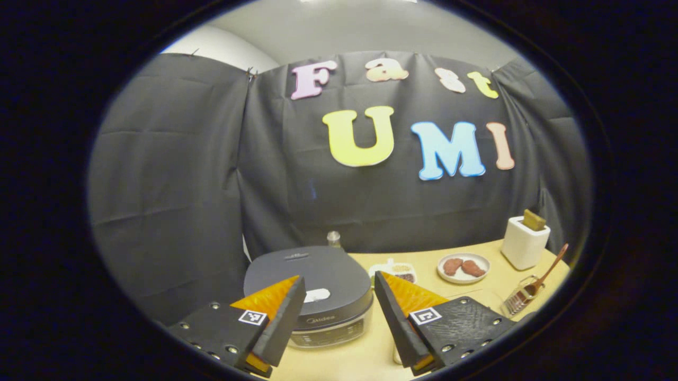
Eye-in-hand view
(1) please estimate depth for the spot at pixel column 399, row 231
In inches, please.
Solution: The spot at pixel column 399, row 231 sits about 28 in away.
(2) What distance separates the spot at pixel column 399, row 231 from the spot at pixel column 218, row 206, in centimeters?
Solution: I get 90 cm.
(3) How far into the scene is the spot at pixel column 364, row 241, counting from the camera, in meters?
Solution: I'd estimate 0.74 m.
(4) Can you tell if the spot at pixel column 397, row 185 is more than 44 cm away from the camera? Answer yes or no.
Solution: Yes.
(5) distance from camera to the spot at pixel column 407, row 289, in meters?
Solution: Roughly 0.10 m.
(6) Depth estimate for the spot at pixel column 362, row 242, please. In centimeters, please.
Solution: Depth: 75 cm.
